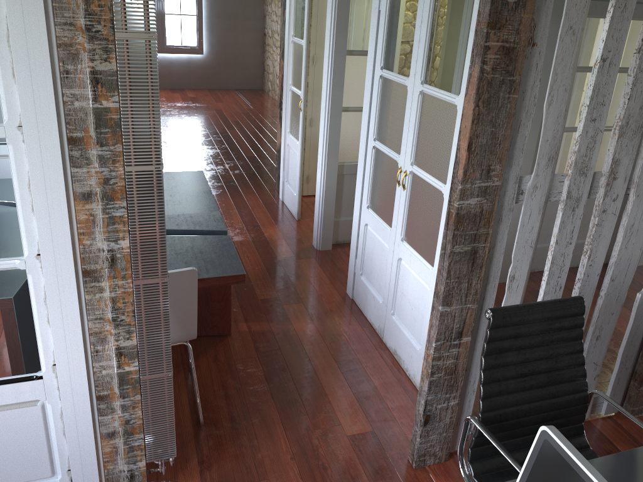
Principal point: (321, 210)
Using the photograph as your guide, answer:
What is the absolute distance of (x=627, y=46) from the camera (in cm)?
499

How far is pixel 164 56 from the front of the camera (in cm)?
1075

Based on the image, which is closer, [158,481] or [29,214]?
[29,214]

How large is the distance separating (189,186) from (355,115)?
1411mm

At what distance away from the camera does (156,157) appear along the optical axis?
5.69ft

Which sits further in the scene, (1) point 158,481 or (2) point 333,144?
(2) point 333,144

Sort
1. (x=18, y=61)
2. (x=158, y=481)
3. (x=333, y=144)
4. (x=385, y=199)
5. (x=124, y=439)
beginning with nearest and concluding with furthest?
(x=18, y=61) < (x=124, y=439) < (x=158, y=481) < (x=385, y=199) < (x=333, y=144)

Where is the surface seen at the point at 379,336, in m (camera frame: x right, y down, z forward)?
(0.37, 0.81, 3.54)

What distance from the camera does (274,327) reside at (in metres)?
3.57

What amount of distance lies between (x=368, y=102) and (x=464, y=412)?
1.86m

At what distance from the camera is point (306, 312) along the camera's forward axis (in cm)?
376

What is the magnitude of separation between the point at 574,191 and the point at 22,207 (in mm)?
2054

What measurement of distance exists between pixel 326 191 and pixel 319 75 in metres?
1.47

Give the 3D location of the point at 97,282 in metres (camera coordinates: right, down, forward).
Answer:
(-0.74, 0.24, 1.84)

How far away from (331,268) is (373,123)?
1.39m

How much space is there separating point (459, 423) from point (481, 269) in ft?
2.79

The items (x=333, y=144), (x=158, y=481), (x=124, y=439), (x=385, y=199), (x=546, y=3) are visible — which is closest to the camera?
(x=546, y=3)

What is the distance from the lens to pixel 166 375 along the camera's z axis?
6.67 ft

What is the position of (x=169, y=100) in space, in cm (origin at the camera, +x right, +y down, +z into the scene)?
(-271, -195, 993)

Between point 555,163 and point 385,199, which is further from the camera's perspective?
point 385,199

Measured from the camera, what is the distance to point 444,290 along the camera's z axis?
2220 mm

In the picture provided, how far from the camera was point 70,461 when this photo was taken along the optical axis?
209cm

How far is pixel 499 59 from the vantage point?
1.91 meters
